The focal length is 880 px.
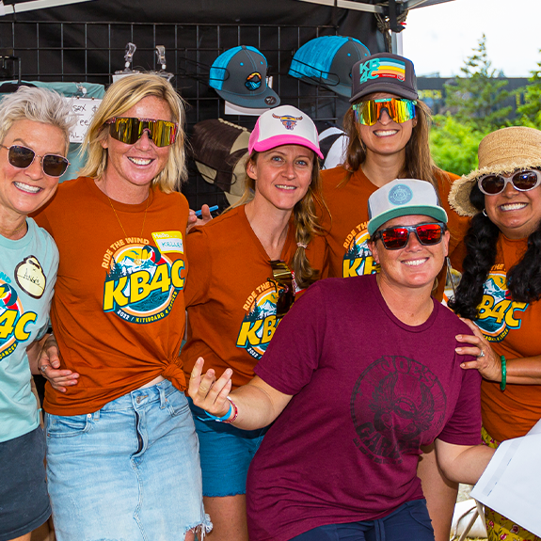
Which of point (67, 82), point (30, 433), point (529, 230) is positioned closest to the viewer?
point (30, 433)

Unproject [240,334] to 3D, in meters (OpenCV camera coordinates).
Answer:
(-0.09, 0.19, 2.55)

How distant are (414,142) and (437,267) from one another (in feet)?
2.36

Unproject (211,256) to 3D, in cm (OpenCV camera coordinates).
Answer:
(-18, -4, 257)

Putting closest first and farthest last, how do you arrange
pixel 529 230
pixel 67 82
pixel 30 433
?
pixel 30 433 < pixel 529 230 < pixel 67 82

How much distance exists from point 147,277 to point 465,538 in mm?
3129

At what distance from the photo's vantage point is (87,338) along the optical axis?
2338 millimetres

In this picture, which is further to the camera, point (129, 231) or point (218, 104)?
point (218, 104)

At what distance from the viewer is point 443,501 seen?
2773mm

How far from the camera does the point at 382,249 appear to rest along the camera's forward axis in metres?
2.34

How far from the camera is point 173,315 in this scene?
244 centimetres

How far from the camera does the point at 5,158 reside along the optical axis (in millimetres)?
2132

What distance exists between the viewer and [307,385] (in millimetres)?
2326

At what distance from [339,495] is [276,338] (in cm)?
43

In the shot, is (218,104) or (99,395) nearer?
(99,395)

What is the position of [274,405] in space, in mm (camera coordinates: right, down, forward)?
(8, 350, 2294)

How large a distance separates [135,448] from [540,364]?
1.23 m

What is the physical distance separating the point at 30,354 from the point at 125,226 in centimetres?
45

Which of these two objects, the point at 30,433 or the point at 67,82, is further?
the point at 67,82

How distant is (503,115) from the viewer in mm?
39366

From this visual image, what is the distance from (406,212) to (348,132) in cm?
75

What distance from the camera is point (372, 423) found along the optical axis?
227 centimetres

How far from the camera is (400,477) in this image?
92.1 inches
